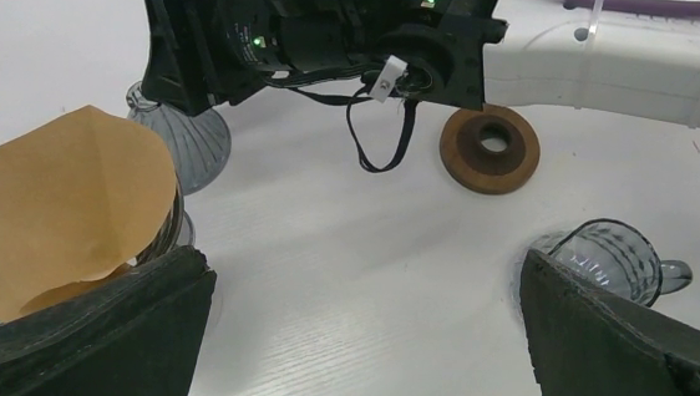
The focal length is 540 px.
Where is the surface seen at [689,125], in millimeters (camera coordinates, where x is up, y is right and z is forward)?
(38, 177, 270)

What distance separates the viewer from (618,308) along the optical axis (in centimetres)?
9.5

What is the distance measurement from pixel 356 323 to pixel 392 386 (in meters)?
0.060

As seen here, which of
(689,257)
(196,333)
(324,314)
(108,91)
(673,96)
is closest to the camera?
(196,333)

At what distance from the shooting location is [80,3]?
1.953 feet

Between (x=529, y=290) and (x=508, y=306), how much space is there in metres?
0.360

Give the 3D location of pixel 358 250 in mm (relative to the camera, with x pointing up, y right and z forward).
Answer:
(-48, 8, 491)

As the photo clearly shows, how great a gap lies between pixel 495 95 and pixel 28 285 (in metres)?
0.260

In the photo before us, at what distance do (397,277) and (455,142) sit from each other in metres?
0.146

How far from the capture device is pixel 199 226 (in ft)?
1.628

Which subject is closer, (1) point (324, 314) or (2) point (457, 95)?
(2) point (457, 95)

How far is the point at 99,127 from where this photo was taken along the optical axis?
28.3 centimetres

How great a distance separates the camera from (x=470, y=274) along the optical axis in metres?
0.486

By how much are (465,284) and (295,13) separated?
284mm

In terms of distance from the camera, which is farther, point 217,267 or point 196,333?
point 217,267

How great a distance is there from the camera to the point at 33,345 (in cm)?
8.3

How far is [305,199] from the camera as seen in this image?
0.511 metres

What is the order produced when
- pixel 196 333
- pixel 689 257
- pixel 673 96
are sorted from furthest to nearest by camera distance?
1. pixel 689 257
2. pixel 673 96
3. pixel 196 333

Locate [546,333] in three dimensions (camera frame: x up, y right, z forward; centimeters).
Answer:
(-3.1, 4.5, 12.1)

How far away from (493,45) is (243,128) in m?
0.319

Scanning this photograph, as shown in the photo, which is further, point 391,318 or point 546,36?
point 391,318

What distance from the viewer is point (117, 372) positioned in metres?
0.101

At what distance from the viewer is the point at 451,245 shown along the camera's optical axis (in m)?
0.497
